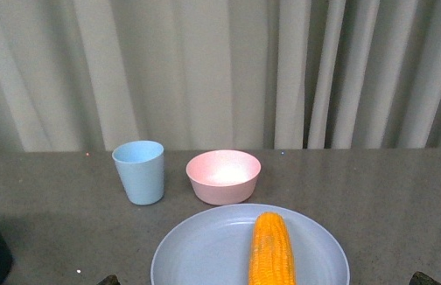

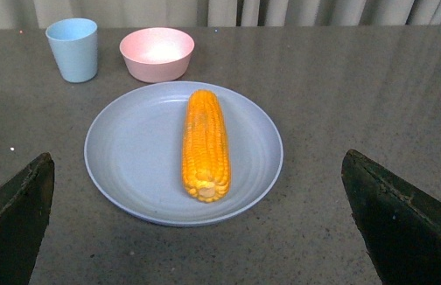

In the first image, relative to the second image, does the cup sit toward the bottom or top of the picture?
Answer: bottom
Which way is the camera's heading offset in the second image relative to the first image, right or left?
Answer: right
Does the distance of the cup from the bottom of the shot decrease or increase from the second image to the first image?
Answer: decrease
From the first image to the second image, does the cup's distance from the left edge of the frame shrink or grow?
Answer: shrink
